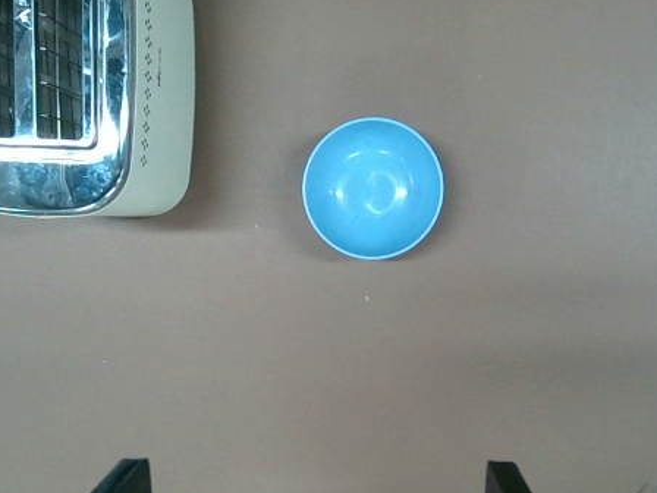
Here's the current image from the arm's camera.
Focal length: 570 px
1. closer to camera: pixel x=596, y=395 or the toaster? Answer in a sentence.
The toaster sits closer.
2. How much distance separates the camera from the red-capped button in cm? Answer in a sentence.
I don't see a red-capped button.
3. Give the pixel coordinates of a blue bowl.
x=374, y=188
